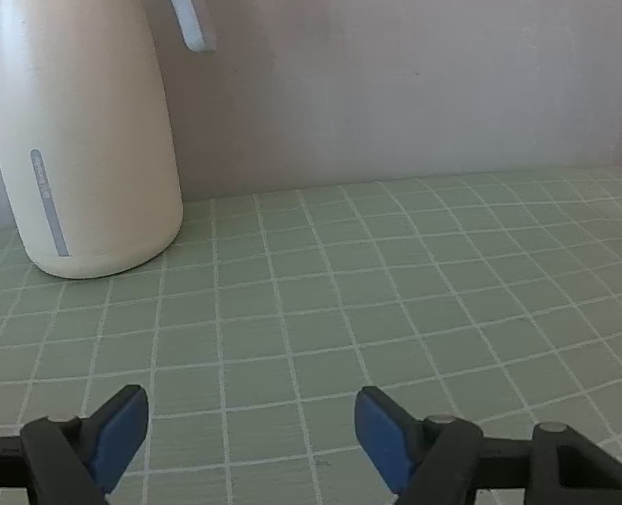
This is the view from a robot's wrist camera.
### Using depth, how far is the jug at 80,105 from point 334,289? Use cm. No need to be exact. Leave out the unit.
20

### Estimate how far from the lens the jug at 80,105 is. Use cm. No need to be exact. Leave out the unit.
28

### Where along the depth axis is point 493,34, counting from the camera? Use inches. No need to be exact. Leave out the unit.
17

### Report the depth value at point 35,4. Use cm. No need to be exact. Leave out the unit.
25

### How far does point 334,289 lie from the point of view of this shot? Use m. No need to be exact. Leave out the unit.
0.32

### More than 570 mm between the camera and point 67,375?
no

